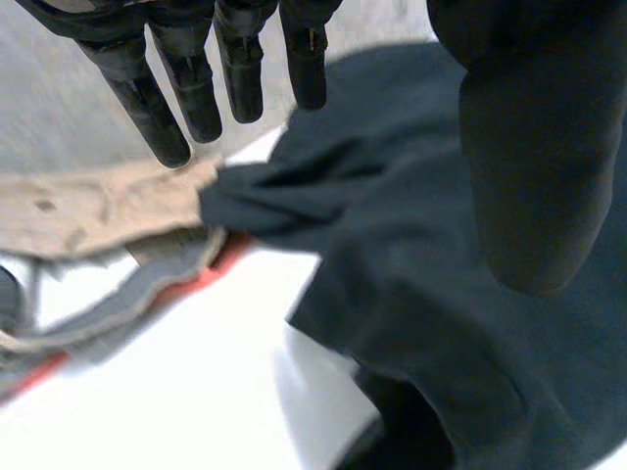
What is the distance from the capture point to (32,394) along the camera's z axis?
392mm

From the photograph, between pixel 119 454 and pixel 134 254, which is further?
pixel 134 254

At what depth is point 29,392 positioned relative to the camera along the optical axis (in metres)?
0.397

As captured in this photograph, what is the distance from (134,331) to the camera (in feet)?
1.251

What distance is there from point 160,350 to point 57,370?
0.478ft

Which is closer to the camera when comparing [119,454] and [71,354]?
[119,454]

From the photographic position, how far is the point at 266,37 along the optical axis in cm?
66.1

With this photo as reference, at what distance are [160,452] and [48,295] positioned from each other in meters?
0.212

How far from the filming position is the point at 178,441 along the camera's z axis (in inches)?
10.35

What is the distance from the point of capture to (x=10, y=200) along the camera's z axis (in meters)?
0.458

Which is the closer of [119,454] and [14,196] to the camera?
[119,454]

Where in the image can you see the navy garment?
[411,294]

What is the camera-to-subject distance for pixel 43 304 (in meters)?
0.369

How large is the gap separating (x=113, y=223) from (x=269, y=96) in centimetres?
41.3

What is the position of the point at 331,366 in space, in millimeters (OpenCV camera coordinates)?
(12, 86, 257)

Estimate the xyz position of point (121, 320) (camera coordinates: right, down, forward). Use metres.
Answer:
(-0.178, 0.076, 0.353)

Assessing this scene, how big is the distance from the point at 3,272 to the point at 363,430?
13.49 inches

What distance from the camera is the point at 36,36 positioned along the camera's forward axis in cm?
55.5
